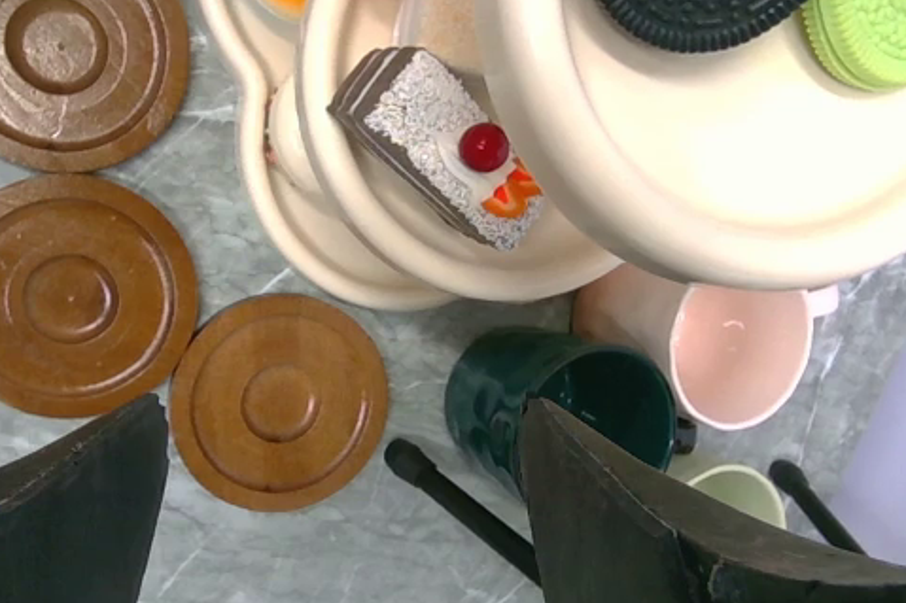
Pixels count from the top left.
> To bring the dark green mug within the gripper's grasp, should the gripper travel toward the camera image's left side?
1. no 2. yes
1. no
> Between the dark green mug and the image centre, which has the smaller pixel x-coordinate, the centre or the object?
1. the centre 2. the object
1. the centre
